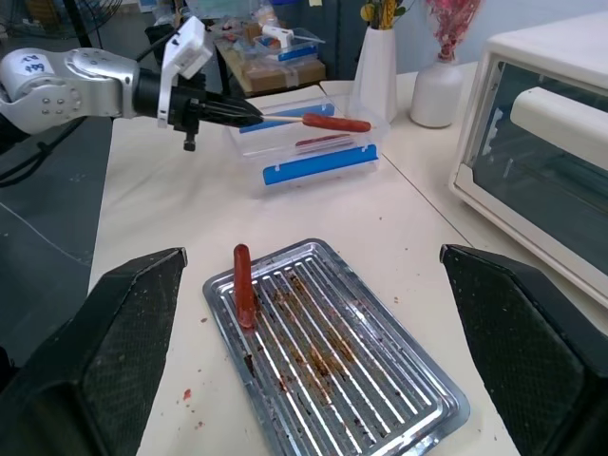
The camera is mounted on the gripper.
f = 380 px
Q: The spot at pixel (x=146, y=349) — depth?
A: It's about 7.5 cm away.
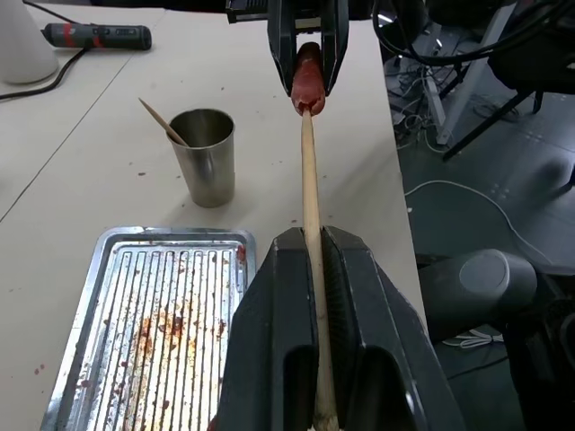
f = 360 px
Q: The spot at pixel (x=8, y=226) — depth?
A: It's about 33.4 cm away.
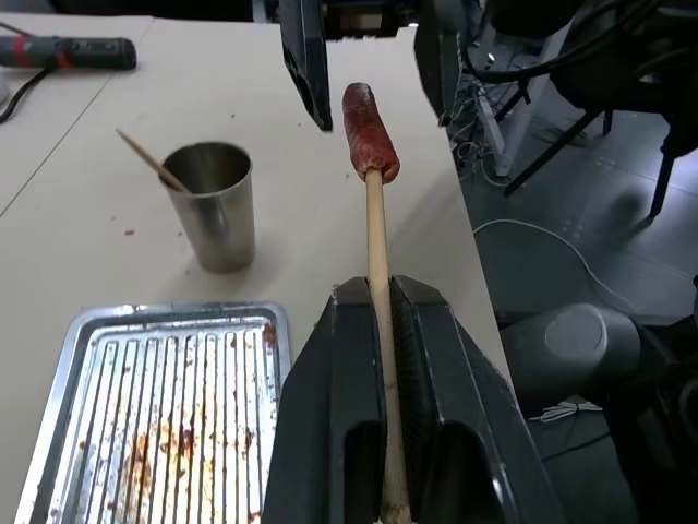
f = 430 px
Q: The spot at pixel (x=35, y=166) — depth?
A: It's about 40.3 cm away.
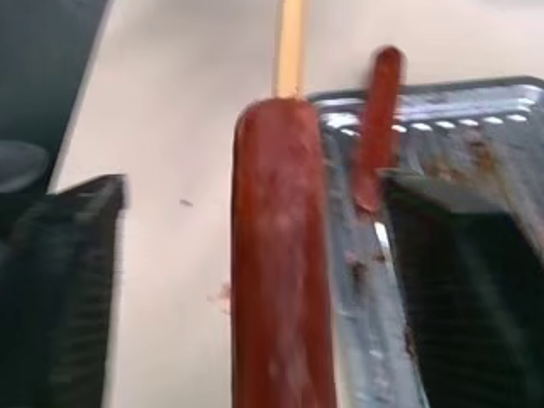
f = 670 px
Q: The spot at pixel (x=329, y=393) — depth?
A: It's about 9.3 cm away.
